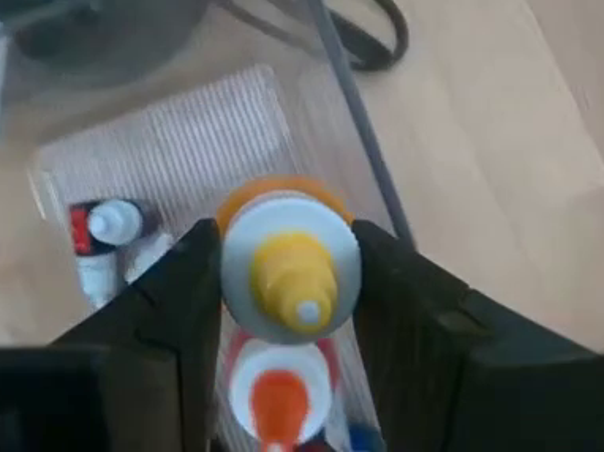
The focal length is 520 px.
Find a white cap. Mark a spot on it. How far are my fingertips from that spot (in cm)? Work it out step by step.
Where the fingertips would meet: at (287, 254), depth ~ 10.9 cm
White cap: at (117, 217), depth ~ 21.2 cm
Ahead = object depth - fingertip depth = 21.2 - 10.9 = 10.3 cm
Right of the fingertips ~ -6.0 cm
Down from the fingertips ~ 0.2 cm
Total distance = sqrt(ahead**2 + right**2 + down**2) = sqrt(10.3**2 + (-6.0)**2 + 0.2**2) = 11.9 cm
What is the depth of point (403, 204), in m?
0.229
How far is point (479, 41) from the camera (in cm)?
22.5
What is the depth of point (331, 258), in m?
0.088
